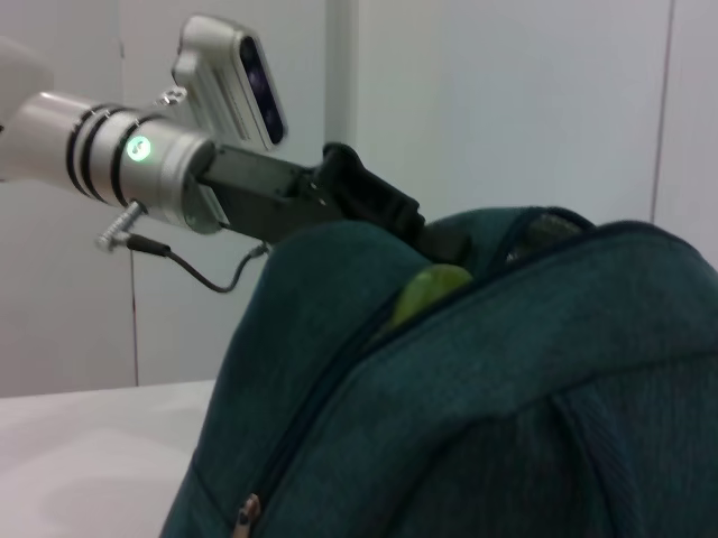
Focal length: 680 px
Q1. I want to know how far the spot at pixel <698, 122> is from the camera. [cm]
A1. roughly 51.2 cm

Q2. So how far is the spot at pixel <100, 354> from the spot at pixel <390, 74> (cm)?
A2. roughly 84.3 cm

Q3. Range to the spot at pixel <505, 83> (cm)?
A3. roughly 73.8 cm

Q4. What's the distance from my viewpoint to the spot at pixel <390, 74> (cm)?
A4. roughly 105.4 cm

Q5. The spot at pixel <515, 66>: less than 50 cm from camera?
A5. nope

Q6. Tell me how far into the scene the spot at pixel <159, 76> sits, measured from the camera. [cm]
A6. roughly 129.8 cm

